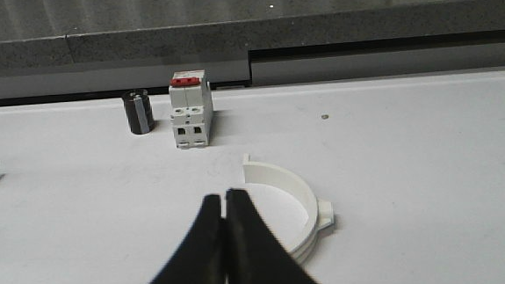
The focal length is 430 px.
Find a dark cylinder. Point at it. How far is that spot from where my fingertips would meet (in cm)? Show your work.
Where the fingertips would meet: at (232, 226), depth ≈ 11.7 cm
Dark cylinder: at (134, 99), depth ≈ 48.5 cm
Ahead = object depth - fingertip depth = 48.5 - 11.7 = 36.8 cm
Right of the fingertips ≈ -10.0 cm
Down from the fingertips ≈ -4.1 cm
Distance = √(ahead² + right² + down²) = √(36.8² + (-10.0)² + (-4.1)²) = 38.4 cm
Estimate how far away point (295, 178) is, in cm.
37.2
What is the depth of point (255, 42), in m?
0.53
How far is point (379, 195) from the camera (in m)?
0.37
